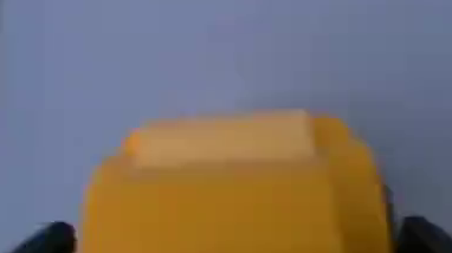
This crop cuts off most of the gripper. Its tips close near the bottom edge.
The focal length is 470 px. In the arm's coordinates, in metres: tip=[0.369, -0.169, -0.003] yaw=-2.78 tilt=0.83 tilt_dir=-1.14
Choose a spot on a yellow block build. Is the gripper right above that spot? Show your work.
Yellow block build: pixel (221, 214)
Where the gripper would land: (239, 246)
Offset right in the picture ~ 0.000 m
Offset up in the picture ~ 0.004 m
Picture right, in the arm's axes = (cos(yaw), sin(yaw)) = (cos(-2.78), sin(-2.78)) = (-0.935, -0.354)
Picture up, in the arm's axes = (-sin(yaw), cos(yaw)) = (0.354, -0.935)
Move = offset right * picture right + offset up * picture up = 0.000 * (-0.935, -0.354) + 0.004 * (0.354, -0.935) = (0.001, -0.004) m
New position = tip + move = (0.369, -0.169) + (0.001, -0.004) = (0.370, -0.173) m
Length of the move = sqrt(0.001**2 + (-0.004)**2) = 0.004 m
Lined up (within 0.02 m)? 0.004 < 0.02, so yes
